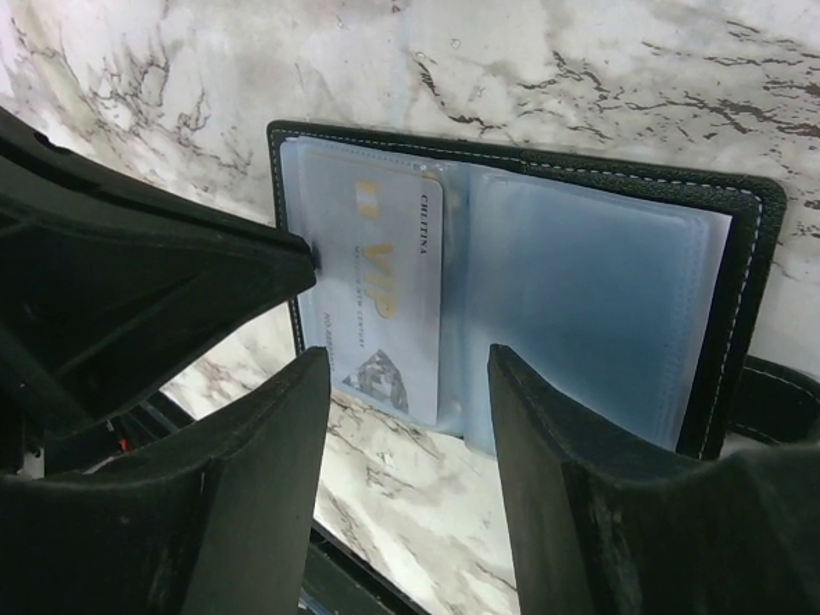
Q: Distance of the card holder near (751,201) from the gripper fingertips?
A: around 8.9 cm
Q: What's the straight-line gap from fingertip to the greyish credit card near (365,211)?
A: around 4.9 cm
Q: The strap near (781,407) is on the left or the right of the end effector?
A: right
